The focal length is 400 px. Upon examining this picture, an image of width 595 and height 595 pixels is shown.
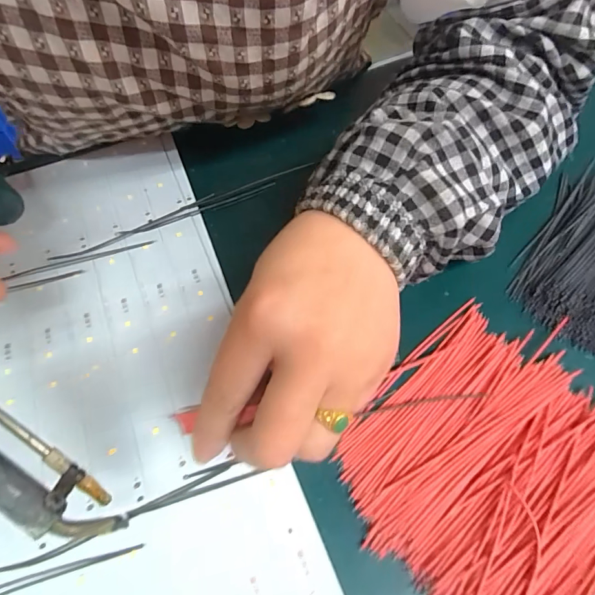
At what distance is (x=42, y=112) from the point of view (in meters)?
0.216

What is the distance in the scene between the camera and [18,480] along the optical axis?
0.462 ft

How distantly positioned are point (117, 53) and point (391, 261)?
16.5cm

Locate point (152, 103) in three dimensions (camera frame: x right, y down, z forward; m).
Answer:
(-0.080, -0.108, 0.215)

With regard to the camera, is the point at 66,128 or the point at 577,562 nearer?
the point at 577,562

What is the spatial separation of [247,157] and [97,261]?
13.4 cm

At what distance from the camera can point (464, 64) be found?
227 mm

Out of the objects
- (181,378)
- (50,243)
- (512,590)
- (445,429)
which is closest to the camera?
(512,590)

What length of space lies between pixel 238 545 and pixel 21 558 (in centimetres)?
10.1

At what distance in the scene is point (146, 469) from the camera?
205mm

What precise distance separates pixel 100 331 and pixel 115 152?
14.6cm

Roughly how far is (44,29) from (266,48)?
0.097 metres

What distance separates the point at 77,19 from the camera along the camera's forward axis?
0.170 metres

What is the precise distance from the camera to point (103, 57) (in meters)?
0.186

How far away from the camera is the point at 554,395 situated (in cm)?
20.7

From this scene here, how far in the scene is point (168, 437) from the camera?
21.1 cm

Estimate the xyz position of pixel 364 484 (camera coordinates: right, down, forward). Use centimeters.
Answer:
(3.2, 9.0, 19.5)

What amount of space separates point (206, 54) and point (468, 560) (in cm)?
25.7

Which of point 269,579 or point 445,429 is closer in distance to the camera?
point 269,579

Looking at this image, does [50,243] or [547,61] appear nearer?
[547,61]

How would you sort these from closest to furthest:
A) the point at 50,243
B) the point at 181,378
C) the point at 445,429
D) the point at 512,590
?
the point at 512,590
the point at 445,429
the point at 181,378
the point at 50,243

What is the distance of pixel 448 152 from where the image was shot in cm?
19.1

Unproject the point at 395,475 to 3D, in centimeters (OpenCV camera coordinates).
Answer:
(4.7, 8.5, 19.5)
